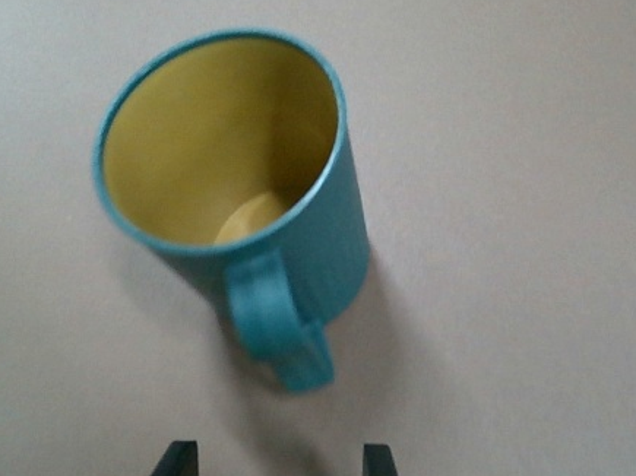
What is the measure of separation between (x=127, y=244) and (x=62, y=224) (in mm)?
42

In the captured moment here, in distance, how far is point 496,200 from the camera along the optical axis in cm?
25.4

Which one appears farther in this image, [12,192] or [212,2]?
[212,2]

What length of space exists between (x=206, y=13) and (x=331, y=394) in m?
0.238

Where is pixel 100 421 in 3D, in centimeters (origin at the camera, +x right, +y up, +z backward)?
(-9.5, -8.0, -24.0)

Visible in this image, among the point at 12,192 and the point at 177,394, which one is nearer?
the point at 177,394

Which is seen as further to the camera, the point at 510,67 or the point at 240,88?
the point at 510,67

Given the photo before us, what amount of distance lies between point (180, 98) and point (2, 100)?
0.197 meters

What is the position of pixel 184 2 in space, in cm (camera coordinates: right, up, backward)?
(-8.0, 14.2, -35.1)

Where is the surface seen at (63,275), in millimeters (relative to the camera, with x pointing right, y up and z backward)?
(-126, -19, -278)

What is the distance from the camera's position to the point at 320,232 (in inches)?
6.82

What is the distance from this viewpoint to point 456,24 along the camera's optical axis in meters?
0.304

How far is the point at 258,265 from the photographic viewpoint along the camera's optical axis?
0.160m

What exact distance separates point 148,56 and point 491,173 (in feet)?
0.680

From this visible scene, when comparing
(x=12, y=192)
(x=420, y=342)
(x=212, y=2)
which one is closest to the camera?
(x=420, y=342)

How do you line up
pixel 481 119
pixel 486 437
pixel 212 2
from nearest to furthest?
pixel 486 437 < pixel 481 119 < pixel 212 2

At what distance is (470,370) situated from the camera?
22.2cm

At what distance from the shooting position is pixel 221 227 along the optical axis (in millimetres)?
267

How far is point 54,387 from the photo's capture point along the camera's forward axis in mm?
251

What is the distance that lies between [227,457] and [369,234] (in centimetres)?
11.4

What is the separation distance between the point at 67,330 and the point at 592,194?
0.245 m

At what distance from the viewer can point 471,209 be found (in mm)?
254

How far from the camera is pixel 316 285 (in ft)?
0.655
